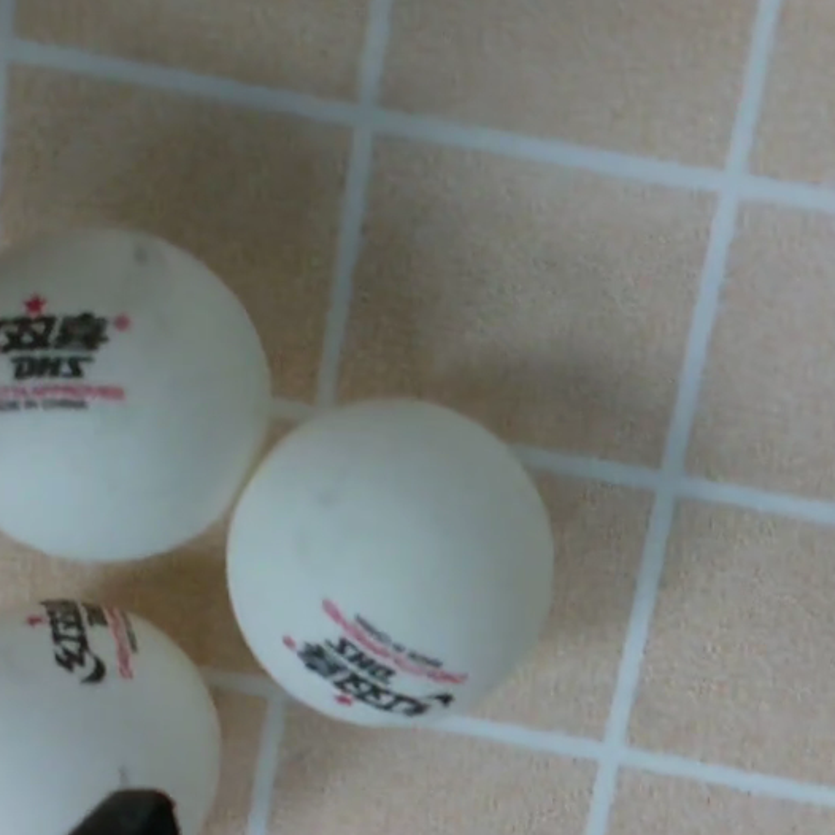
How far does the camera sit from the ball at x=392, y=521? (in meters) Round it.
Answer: 0.16 m
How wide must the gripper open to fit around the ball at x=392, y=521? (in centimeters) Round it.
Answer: 4 cm
